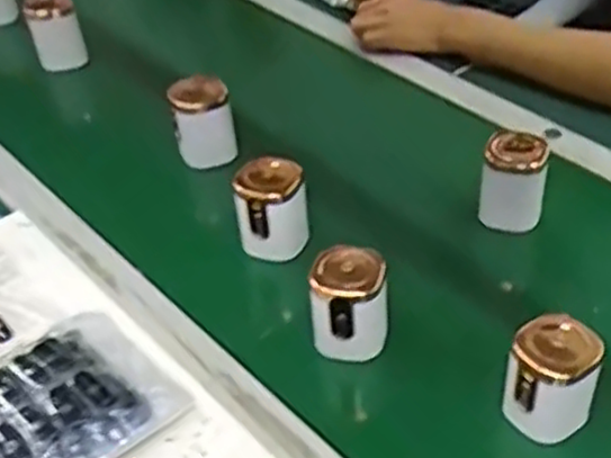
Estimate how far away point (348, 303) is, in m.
0.61
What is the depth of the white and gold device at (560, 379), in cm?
57.2
